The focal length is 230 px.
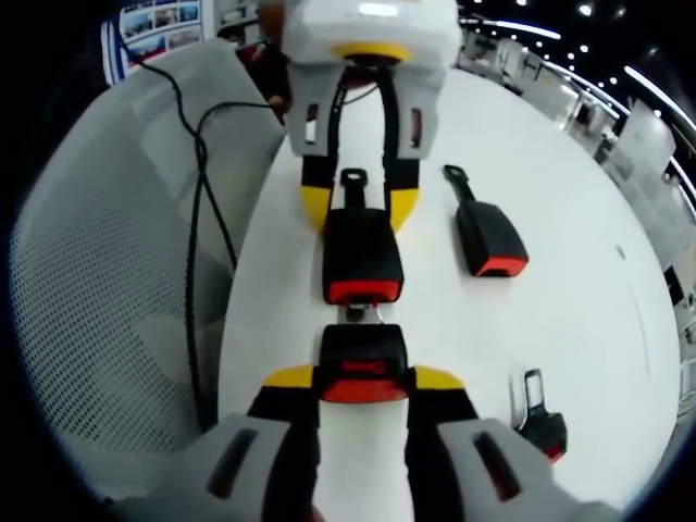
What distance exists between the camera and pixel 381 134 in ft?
0.93

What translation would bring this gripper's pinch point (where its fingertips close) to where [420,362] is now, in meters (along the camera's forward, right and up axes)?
(0.008, 0.038, 0.001)

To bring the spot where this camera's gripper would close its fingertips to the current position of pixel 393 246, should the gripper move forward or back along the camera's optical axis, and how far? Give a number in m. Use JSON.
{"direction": "forward", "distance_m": 0.023}

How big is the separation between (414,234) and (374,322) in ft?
0.28

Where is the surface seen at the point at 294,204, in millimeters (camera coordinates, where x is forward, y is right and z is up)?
(200, -56, 57)

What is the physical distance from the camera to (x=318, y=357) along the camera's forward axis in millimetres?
133

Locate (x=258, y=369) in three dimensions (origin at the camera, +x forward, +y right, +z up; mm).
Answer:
(126, -61, -64)

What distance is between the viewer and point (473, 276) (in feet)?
0.55

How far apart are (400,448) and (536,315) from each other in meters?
0.15

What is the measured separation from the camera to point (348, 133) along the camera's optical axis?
0.28m

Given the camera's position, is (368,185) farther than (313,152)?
Yes

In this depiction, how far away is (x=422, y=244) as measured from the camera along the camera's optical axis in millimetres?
183

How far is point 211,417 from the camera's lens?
11.0 centimetres

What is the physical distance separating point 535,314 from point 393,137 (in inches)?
7.16

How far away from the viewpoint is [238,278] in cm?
15.8

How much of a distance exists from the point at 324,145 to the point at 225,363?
0.15 meters

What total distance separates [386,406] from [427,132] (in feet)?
0.55

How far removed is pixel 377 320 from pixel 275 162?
0.691 feet

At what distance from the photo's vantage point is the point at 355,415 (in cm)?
11.5

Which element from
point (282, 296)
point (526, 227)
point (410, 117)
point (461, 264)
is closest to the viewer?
point (410, 117)

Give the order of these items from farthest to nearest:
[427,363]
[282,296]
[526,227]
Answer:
[526,227]
[282,296]
[427,363]

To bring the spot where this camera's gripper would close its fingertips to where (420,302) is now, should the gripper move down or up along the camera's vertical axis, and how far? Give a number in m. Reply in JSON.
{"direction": "up", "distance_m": 0.037}

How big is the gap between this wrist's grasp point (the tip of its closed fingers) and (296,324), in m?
0.05

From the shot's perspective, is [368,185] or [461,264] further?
[368,185]

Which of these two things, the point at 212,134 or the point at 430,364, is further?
the point at 212,134

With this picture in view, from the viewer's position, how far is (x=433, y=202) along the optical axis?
8.30 inches

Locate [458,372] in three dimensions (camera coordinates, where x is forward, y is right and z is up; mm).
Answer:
(130, 68, -70)
